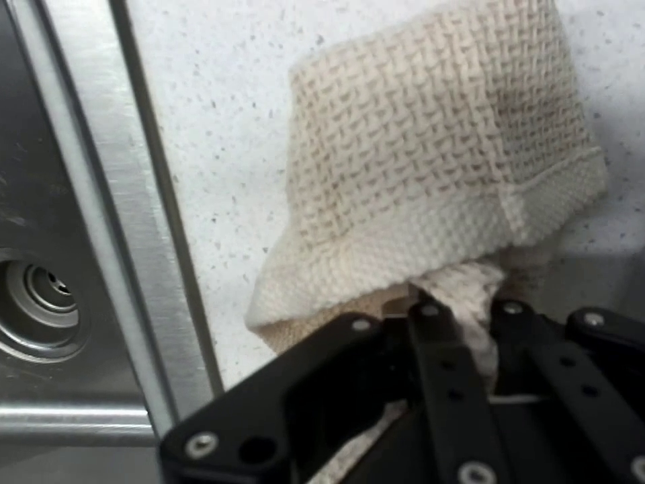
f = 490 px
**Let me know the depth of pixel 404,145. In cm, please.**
13.1 cm.

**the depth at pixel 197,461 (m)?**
0.082 m.

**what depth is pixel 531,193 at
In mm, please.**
132 mm.

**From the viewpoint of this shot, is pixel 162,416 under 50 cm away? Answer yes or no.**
Yes.

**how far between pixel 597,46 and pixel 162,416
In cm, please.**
28.6 cm.

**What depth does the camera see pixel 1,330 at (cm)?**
46.9 cm.

